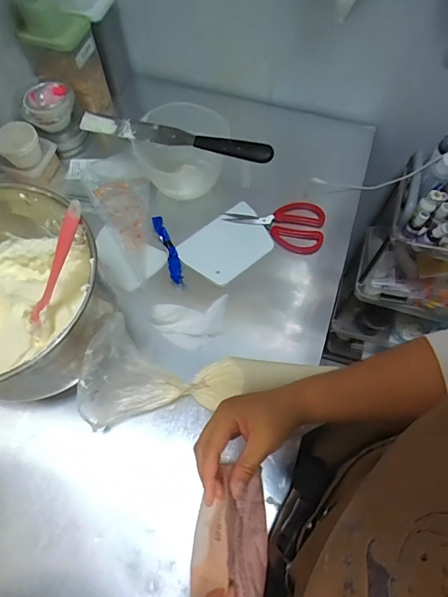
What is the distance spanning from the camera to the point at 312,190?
29.20 inches

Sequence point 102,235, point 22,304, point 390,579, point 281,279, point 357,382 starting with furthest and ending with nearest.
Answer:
1. point 281,279
2. point 102,235
3. point 22,304
4. point 357,382
5. point 390,579

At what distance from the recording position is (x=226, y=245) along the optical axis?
26.62 inches

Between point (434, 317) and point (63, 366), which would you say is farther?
point (434, 317)

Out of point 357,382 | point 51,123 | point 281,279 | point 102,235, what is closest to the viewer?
point 357,382

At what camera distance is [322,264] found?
133.8cm

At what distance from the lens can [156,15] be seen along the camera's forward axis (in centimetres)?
86.8

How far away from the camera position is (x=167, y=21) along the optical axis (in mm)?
863

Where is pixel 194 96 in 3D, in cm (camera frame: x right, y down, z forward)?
(-6.2, -42.9, 86.2)

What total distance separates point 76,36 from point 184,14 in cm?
24.6

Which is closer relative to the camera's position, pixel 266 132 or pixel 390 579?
pixel 390 579

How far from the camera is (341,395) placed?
41.1 cm

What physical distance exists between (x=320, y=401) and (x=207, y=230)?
36.3cm

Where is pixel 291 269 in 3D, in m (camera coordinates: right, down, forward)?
(0.226, -0.097, 1.370)

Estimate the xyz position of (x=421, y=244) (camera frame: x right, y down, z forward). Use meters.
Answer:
(0.348, -0.095, 0.715)

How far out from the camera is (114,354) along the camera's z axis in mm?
475

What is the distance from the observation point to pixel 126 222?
0.649 m

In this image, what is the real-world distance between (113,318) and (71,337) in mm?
68

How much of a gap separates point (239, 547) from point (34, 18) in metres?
0.833

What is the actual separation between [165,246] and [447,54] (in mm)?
530

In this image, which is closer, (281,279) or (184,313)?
(184,313)

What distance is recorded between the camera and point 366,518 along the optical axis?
0.834 feet

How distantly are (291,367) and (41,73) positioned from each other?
688 millimetres
